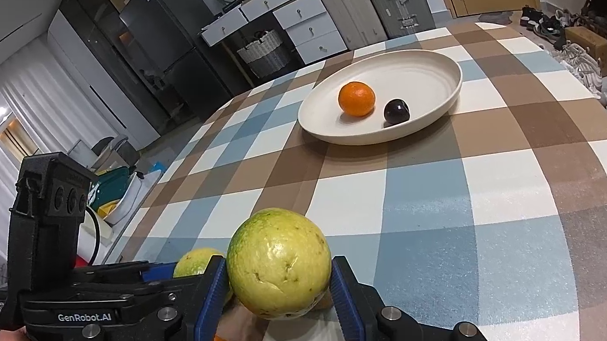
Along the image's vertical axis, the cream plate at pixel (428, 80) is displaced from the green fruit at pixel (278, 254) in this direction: up.
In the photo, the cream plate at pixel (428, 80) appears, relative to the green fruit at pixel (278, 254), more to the right.
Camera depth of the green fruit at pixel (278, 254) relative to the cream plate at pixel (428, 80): closer.
